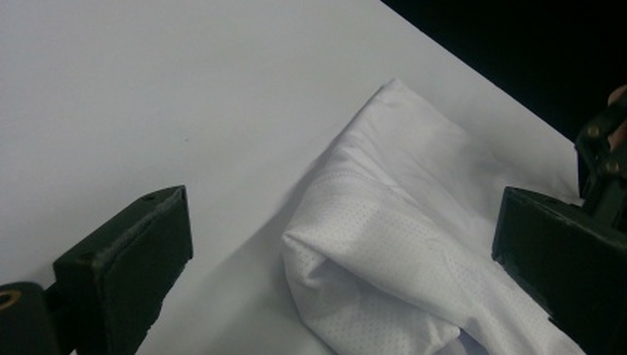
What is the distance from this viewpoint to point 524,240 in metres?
0.077

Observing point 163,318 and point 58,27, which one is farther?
point 58,27

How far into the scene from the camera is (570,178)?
1.102 feet

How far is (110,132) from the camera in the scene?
141 mm

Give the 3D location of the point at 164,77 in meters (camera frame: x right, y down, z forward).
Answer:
(-0.082, -0.055, 0.176)

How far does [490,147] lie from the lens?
300 millimetres

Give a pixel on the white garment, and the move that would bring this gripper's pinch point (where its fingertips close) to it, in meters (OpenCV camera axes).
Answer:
[400,244], offset (0.025, 0.020, 0.016)

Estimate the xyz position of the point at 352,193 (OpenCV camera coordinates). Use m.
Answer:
(0.017, 0.007, 0.141)

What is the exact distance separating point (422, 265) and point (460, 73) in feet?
1.092

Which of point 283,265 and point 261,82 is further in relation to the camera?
point 261,82

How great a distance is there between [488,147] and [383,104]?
118 mm

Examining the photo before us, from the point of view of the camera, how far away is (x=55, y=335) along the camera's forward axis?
5.0 centimetres

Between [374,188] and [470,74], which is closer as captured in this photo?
[374,188]

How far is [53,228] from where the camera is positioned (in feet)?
0.364

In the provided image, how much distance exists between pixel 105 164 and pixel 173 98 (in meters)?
0.054

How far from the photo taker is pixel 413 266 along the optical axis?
125 mm

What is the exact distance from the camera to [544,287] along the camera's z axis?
7.1cm

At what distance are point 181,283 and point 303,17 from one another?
26.5 cm
